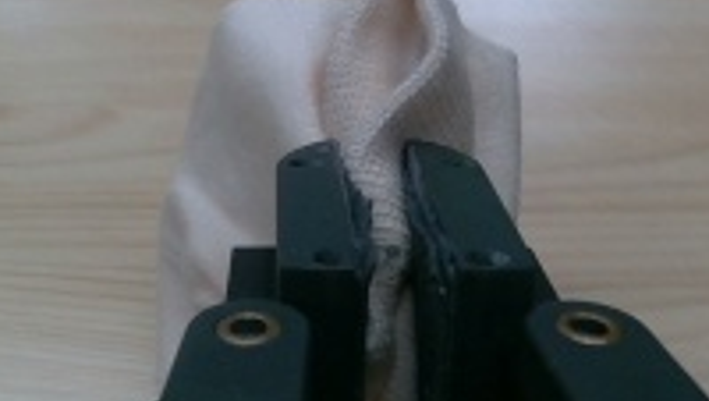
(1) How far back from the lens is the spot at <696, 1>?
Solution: 9.1 inches
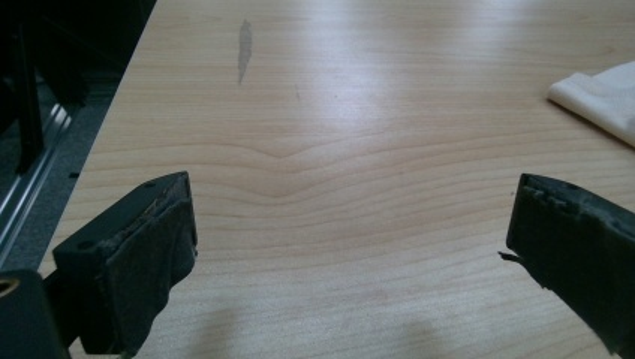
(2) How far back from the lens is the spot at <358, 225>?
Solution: 5.4 inches
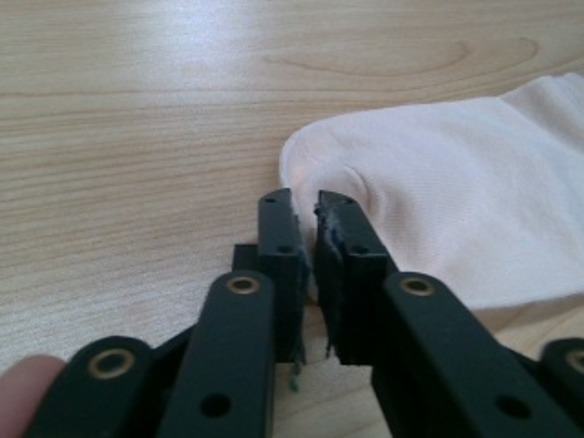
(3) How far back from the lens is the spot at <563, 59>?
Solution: 7.7 inches
